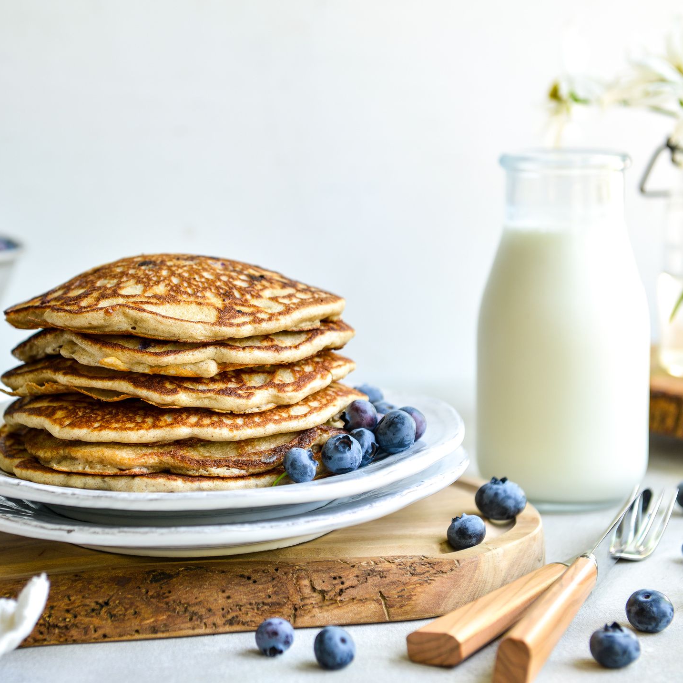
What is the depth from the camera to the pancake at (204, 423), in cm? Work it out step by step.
Edges: (4, 411), (362, 398)
Physical size across the line of sight ≈ 14.7 cm
Apparent size = √((362 − 4)² + (411 − 398)²) = 358 px
Focal length ≈ 1870 px
Depth = focal length × physical size ÷ apparent size = 1870 × 14.7 ÷ 358 = 76.8 cm
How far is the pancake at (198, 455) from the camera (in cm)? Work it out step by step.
Edges: (25, 447), (322, 445)
Physical size across the line of sight ≈ 12.1 cm
Apparent size = √((322 − 25)² + (447 − 445)²) = 297 px
Depth = focal length × physical size ÷ apparent size = 1870 × 12.1 ÷ 297 = 76.2 cm
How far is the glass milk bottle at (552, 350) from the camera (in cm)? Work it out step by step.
Edges: (561, 150), (561, 508)
Physical size across the line of sight ≈ 16.6 cm
Apparent size = 508 − 150 = 358 px
Depth = focal length × physical size ÷ apparent size = 1870 × 16.6 ÷ 358 = 86.7 cm
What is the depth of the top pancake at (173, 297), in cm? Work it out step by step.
Edges: (4, 311), (344, 309)
Physical size across the line of sight ≈ 14.3 cm
Apparent size = √((344 − 4)² + (311 − 309)²) = 340 px
Depth = focal length × physical size ÷ apparent size = 1870 × 14.3 ÷ 340 = 78.7 cm
